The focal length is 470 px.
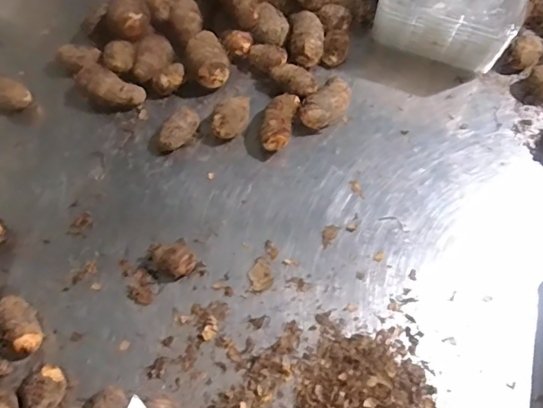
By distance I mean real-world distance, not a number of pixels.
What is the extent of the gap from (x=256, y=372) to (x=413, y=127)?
1.219 ft

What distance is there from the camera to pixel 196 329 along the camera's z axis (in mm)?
531

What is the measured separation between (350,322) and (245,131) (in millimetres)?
279

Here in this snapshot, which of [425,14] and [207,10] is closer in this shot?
[425,14]

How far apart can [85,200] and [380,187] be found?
1.221 feet

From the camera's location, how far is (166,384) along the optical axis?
0.506 metres

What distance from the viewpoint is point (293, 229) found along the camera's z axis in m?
0.576

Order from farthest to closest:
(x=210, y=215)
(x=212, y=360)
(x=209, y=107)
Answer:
(x=209, y=107), (x=210, y=215), (x=212, y=360)

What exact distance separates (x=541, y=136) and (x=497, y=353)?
292 millimetres

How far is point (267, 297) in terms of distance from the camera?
1.787 feet

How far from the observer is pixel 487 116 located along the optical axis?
637mm

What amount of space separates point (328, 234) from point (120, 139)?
0.993 ft

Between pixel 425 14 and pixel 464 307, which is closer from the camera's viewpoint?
pixel 464 307

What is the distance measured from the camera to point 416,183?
601 mm

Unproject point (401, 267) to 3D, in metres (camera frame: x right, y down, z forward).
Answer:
(0.152, 0.075, 0.556)

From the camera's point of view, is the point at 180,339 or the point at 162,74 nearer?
the point at 180,339

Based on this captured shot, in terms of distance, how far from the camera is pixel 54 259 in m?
0.569

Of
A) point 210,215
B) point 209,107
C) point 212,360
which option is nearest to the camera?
point 212,360

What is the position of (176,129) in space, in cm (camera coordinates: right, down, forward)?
(-12.0, -9.4, 60.3)

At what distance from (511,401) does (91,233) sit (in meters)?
0.506

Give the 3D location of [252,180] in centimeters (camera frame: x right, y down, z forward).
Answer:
(-2.4, -3.0, 60.5)

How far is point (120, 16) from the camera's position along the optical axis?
624 mm

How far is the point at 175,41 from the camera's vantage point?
2.235 feet
